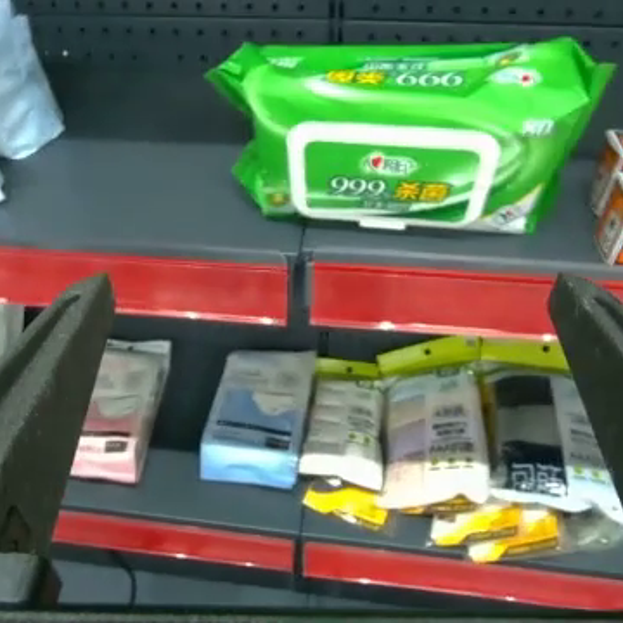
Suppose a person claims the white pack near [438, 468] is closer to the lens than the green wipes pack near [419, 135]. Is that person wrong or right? wrong
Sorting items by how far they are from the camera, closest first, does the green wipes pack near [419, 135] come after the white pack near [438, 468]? no
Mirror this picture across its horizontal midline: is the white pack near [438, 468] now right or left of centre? right
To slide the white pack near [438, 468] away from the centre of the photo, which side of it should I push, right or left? left
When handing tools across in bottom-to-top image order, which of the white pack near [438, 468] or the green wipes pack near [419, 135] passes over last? the green wipes pack
